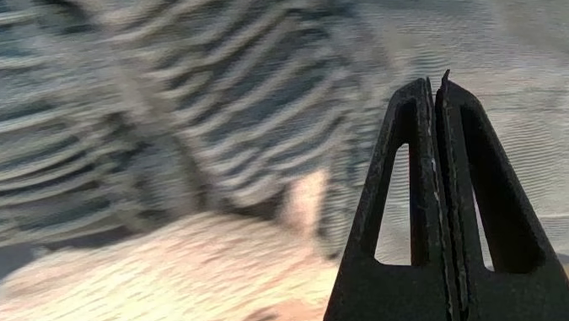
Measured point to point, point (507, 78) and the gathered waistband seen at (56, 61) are 10.6 cm apart.
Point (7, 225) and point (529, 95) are 13.3 cm apart.
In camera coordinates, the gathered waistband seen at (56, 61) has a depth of 12.2 cm.
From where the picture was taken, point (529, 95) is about 14.0 cm away.
